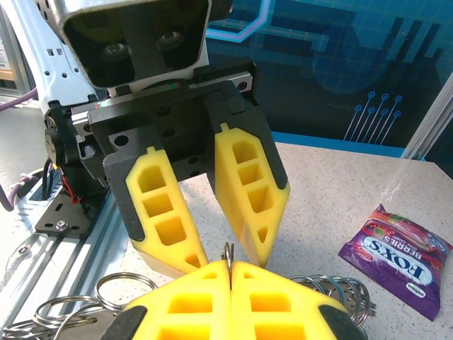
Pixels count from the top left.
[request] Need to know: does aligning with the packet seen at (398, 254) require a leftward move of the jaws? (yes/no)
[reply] No.
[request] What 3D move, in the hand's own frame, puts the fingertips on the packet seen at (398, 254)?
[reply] 25.2 centimeters right, 21.7 centimeters down, 24.5 centimeters forward.
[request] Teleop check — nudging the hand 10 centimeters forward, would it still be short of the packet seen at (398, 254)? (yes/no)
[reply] Yes.
